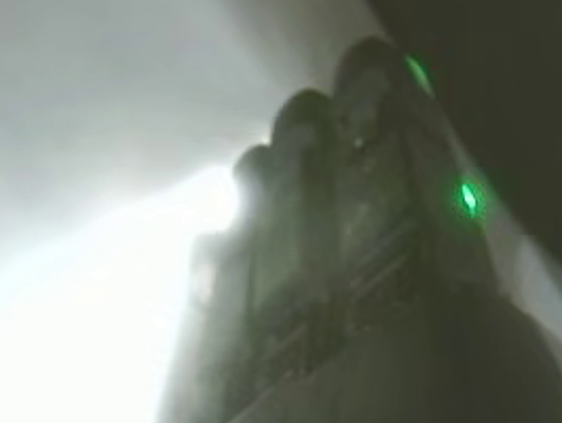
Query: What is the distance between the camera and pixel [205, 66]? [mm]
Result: Roughly 372 mm
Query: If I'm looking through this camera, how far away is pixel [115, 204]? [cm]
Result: Roughly 40.3 cm
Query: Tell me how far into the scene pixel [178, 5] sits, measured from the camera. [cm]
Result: Roughly 36.2 cm
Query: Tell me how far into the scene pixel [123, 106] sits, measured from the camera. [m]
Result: Roughly 0.382 m
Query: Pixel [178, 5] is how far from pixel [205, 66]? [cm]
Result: Roughly 3.2 cm
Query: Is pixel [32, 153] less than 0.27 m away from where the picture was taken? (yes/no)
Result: No
